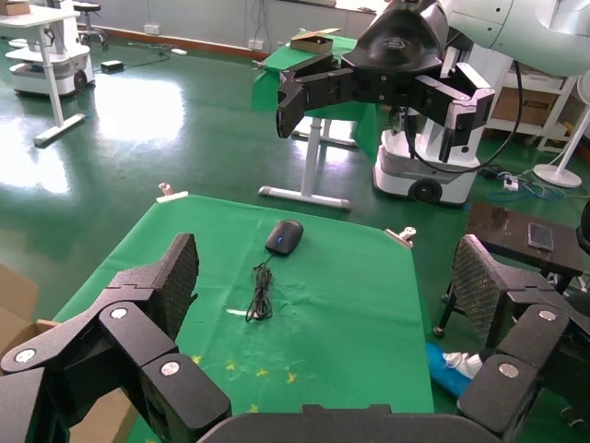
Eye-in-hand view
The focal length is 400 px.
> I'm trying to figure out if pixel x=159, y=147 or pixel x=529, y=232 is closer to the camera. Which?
Pixel x=529, y=232
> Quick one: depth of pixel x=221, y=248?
82.7 centimetres
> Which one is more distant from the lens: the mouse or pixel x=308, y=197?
Pixel x=308, y=197
